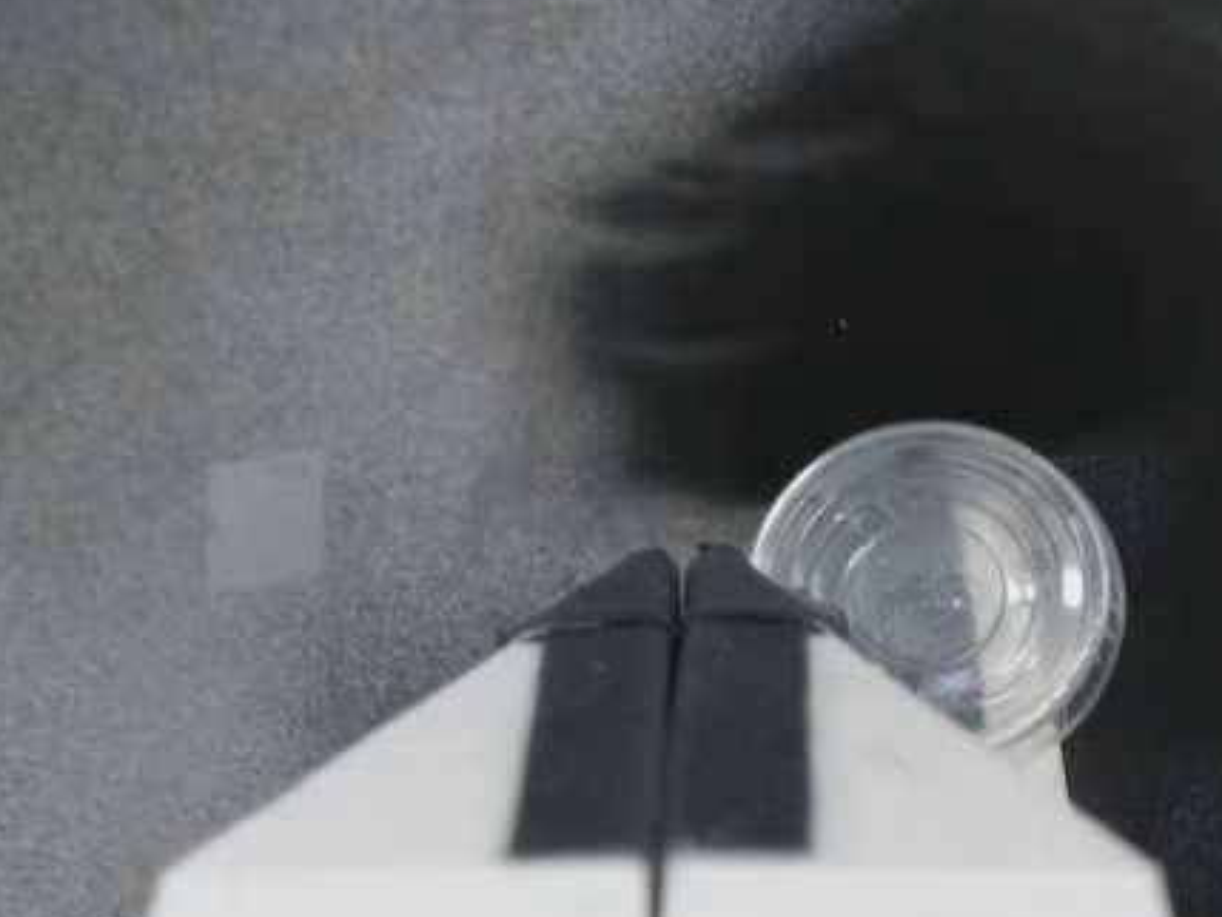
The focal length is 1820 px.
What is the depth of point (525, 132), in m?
0.295
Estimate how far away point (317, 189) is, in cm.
30.0
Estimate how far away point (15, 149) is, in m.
0.313
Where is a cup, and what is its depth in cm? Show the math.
Pixel: (944, 585)
Endpoints: (818, 456), (1113, 674)
Size in pixels = √((1113 - 818)² + (674 - 456)²) = 367 px
Physical size ≈ 5.0 cm
Depth = focal length × physical size / size in pixels = 1820 × 5.0 / 367 = 24.8 cm
